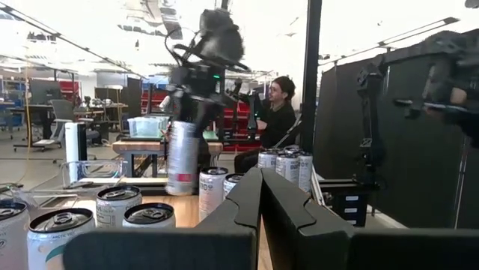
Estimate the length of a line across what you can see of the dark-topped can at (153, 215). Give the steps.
Physical size: about 5.6 cm
Edge pixels: (124, 215), (174, 215)
Size in the image = 174 - 124 = 50 px
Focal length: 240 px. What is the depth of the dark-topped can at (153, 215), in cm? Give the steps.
Depth = focal length * physical size / size in the image = 240 * 5.6 / 50 = 26.9 cm
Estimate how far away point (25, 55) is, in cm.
441.0
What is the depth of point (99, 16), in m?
4.138
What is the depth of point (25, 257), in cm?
27.2
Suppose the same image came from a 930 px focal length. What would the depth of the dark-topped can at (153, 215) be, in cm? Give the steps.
Depth = focal length * physical size / size in the image = 930 * 5.6 / 50 = 104.2 cm
